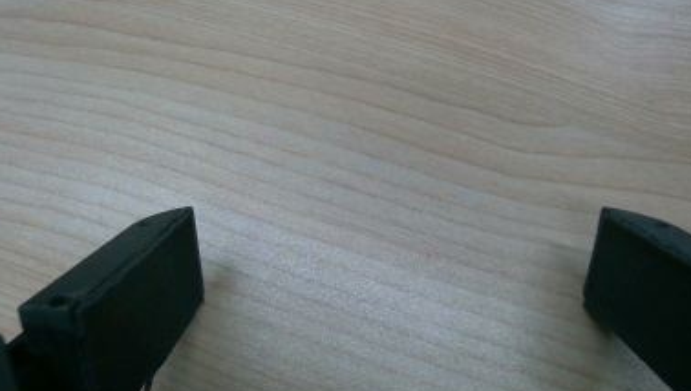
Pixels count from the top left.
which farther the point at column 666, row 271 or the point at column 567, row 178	point at column 567, row 178
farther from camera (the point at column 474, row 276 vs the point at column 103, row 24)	point at column 103, row 24
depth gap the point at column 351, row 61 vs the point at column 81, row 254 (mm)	27
